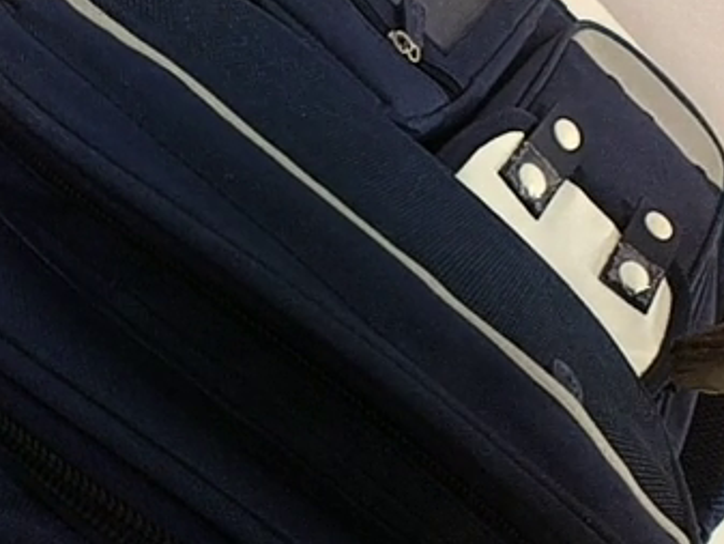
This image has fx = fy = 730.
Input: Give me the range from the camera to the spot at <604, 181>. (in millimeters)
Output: 323 mm
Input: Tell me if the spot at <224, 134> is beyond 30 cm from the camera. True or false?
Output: false
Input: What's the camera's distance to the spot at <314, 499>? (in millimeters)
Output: 120 mm
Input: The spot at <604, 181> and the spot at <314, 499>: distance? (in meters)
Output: 0.249 m
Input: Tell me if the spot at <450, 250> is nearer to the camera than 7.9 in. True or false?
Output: true
